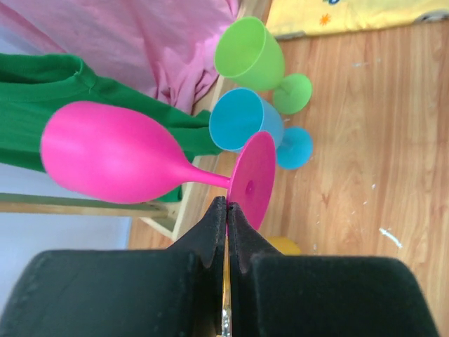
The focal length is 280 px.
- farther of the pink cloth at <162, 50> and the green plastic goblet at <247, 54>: pink cloth
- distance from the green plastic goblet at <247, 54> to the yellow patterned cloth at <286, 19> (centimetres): 14.8
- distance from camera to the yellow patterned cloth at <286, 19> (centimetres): 49.5
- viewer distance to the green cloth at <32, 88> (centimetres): 29.7
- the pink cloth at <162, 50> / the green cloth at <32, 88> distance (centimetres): 38.2
